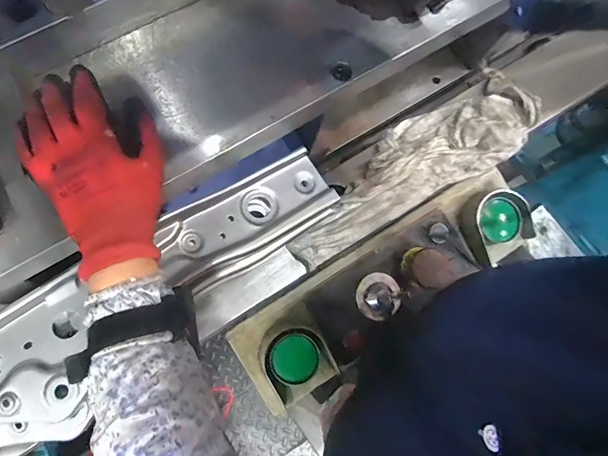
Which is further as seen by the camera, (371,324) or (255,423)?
(371,324)

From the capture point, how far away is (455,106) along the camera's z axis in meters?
0.659

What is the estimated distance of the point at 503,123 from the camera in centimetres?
65.2

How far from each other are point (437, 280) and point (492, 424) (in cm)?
43.8

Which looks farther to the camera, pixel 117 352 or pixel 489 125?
pixel 489 125

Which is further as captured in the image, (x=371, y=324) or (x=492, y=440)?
(x=371, y=324)

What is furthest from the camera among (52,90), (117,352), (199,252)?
(199,252)

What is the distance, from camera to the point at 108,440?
0.254 m

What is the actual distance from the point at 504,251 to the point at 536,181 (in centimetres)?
52.0

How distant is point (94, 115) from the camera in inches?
11.71

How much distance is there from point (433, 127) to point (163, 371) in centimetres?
56.0

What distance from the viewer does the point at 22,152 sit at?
0.297 meters

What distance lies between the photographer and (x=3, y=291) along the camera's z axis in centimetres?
34.0

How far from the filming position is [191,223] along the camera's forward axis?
1.397ft

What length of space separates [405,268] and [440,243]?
67mm

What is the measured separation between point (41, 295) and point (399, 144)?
1.719 ft

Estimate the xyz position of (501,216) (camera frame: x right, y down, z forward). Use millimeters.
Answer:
(323, -21, 714)

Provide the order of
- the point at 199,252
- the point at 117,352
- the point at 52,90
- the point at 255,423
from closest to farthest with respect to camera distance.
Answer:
the point at 117,352
the point at 52,90
the point at 199,252
the point at 255,423

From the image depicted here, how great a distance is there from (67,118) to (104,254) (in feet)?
0.371

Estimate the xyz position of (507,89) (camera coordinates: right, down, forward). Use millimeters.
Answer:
(326, -227, 690)

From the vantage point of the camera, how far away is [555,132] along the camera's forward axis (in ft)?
3.517

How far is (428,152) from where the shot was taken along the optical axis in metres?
0.644

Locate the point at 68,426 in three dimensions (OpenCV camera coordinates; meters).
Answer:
(-0.225, 0.189, 0.367)
